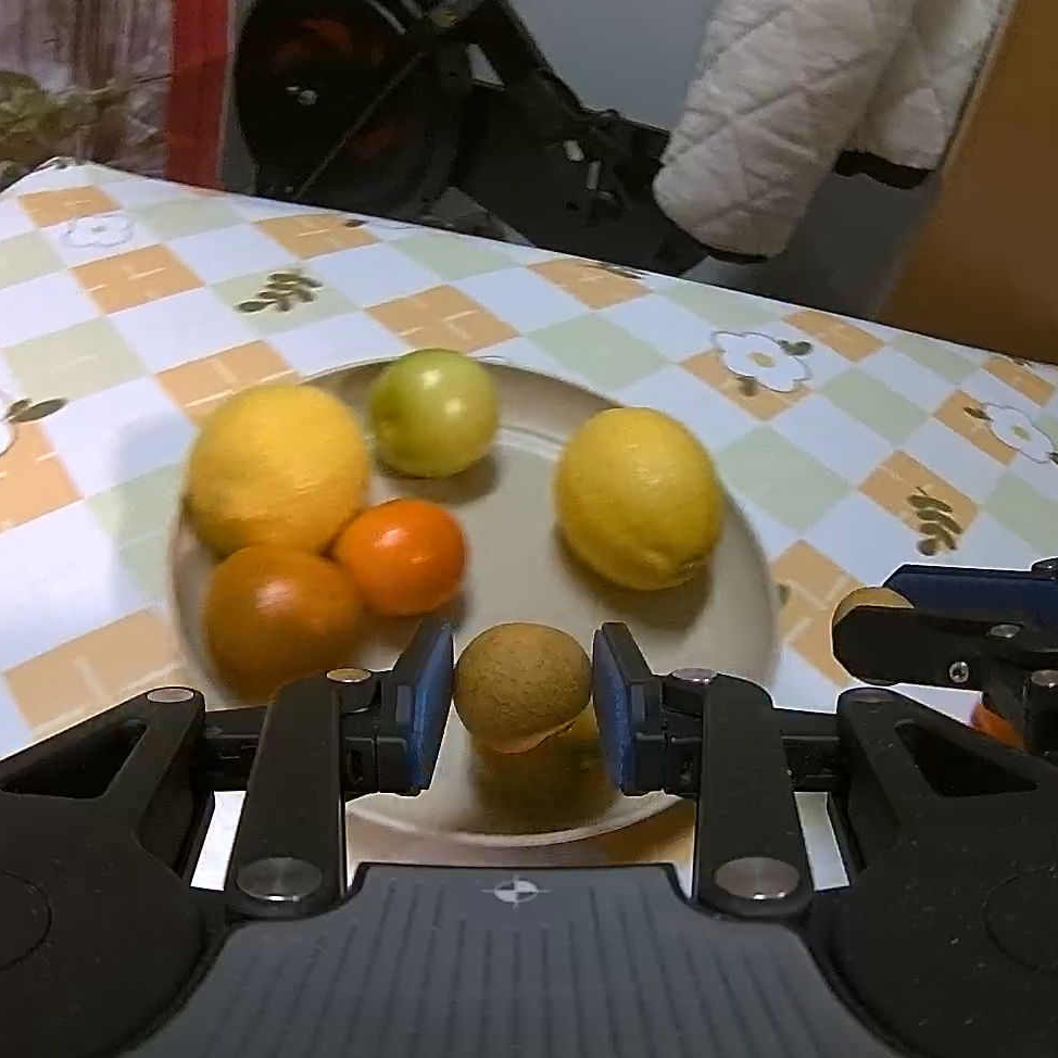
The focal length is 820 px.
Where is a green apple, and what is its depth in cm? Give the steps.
Location: (435, 412)
Endpoints: (433, 349), (433, 479)
Size in the image = 479 - 349 = 130 px
Physical size ≈ 4.5 cm
Distance from the camera = focal length × physical size / size in the image = 820 × 4.5 / 130 = 28.4 cm
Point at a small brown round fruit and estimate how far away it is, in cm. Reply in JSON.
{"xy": [524, 676], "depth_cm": 14.9}
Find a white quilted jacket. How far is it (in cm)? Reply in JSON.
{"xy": [831, 40], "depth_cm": 66.1}
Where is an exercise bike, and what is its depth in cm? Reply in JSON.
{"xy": [386, 73], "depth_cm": 108.3}
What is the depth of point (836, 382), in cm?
42.3
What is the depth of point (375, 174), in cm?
121.4
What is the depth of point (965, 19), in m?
0.65
